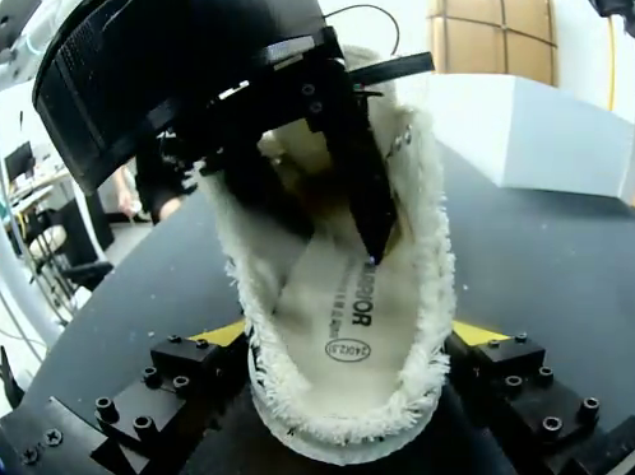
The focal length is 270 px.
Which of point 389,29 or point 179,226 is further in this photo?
point 389,29

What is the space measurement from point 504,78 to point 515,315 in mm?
277

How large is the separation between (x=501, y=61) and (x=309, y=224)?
150.0 cm

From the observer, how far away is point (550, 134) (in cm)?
22.6

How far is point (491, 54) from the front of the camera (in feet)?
3.014

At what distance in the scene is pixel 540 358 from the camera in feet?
0.180

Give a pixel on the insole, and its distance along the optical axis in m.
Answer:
[342, 311], 0.114 m

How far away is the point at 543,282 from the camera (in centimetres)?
13.5

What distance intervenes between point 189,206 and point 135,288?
0.458 ft

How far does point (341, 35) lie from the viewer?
1.115 metres

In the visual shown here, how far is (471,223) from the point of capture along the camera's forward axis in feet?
0.684

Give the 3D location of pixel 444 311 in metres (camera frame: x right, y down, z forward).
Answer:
(0.039, 0.024, 0.077)

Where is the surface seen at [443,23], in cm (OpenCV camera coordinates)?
(57.8, -105.8, 90.7)

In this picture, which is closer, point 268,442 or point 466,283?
point 268,442

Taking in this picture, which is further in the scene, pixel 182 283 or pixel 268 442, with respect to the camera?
pixel 182 283

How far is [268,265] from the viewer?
12.3 cm

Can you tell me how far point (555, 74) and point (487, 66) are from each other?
489 mm

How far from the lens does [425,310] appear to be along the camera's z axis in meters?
0.078
